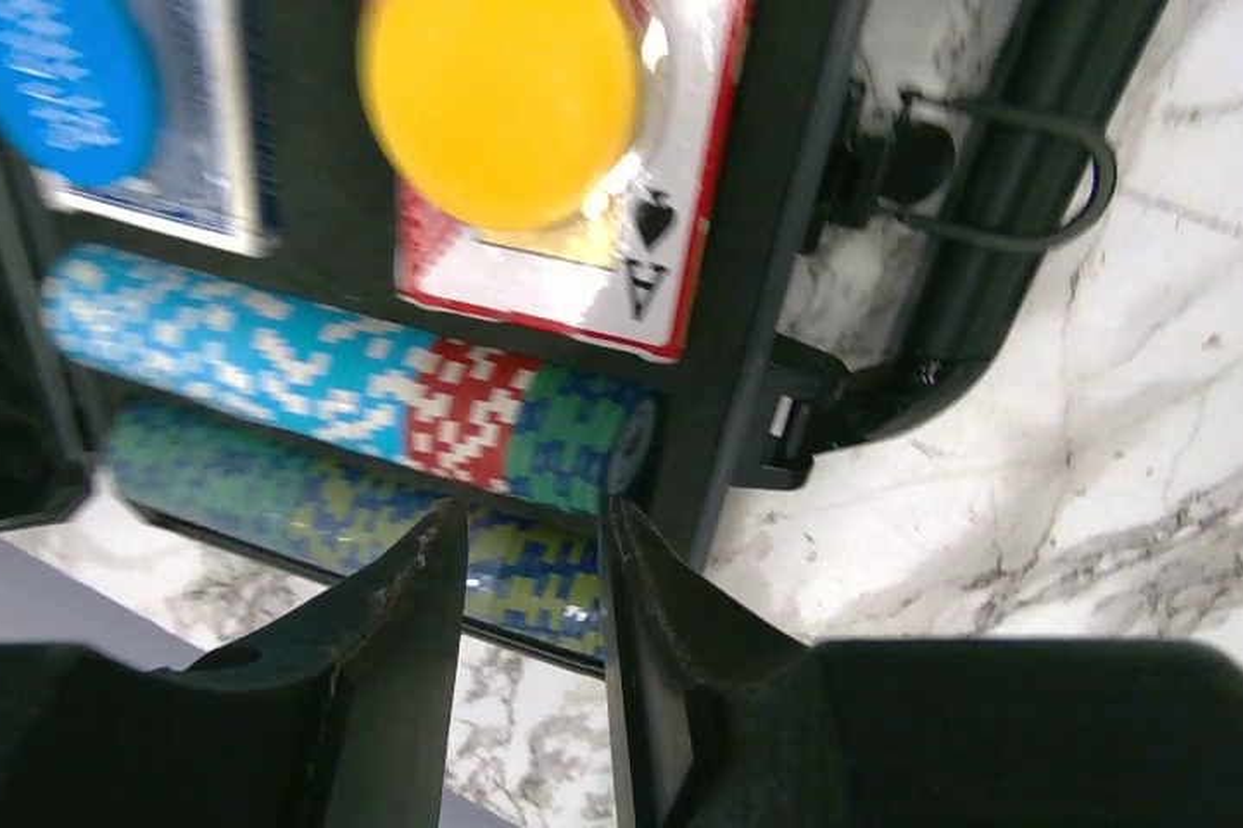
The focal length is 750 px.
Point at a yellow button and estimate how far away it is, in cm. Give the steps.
Position in the image: (498, 78)
Endpoints: (368, 115), (636, 115)
Apparent size = 636 − 368 = 268 px
True size ≈ 5.0 cm
Distance = focal length × true size ÷ apparent size = 750 × 5.0 ÷ 268 = 14.0 cm
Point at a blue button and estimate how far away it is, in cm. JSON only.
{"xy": [56, 52], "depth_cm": 15.4}
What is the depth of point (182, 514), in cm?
23.7
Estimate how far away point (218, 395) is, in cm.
20.0
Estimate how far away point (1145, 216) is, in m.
0.174
